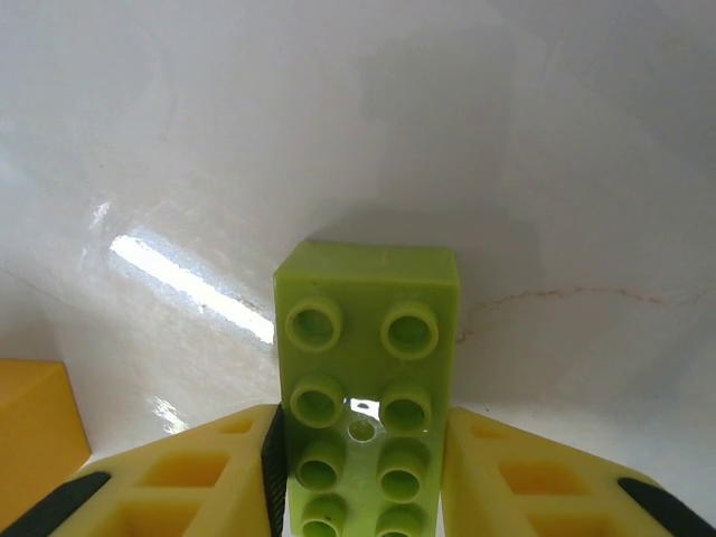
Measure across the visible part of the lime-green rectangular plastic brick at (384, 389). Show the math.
Real span ≈ 3.0 cm
Edges: (282, 389), (449, 389)
Span in pixels = 449 − 282 = 167 px
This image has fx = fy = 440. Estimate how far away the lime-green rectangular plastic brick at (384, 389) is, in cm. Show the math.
Depth = focal length × real span / span in pixels = 440 × 3.0 / 167 = 7.9 cm
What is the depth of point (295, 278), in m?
0.07
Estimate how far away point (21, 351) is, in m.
0.12
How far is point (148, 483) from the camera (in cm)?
6.3
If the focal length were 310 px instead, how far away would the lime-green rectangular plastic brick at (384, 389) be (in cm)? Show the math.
Depth = focal length × real span / span in pixels = 310 × 3.0 / 167 = 5.6 cm
